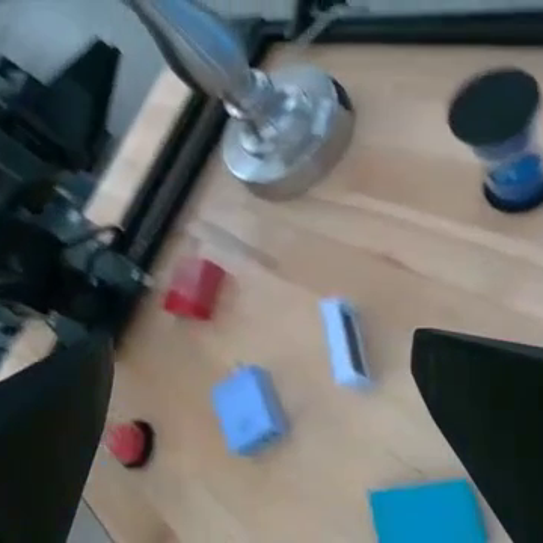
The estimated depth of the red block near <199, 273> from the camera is 19 inches.
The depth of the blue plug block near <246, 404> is 15 inches.
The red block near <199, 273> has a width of 2 inches.
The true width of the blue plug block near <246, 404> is 2 inches.
